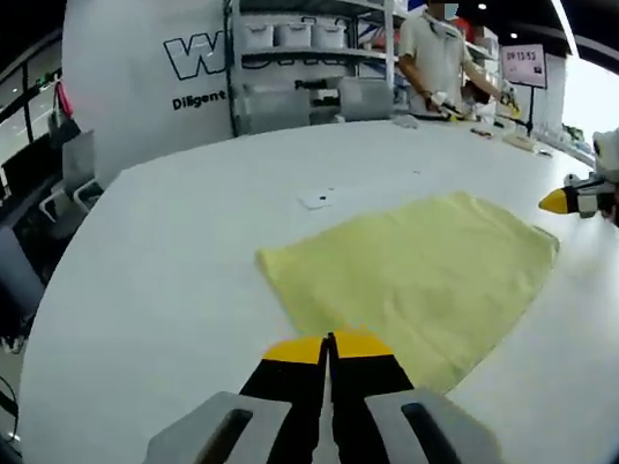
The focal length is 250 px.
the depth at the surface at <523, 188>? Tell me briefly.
Depth: 39.7cm.
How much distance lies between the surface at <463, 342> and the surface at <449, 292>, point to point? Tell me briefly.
Somewhere around 5.5cm.
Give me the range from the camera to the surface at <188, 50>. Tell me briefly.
About 163.3cm.
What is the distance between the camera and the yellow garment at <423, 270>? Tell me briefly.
Around 22.6cm.
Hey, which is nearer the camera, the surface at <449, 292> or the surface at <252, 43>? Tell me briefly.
Should be the surface at <449, 292>.
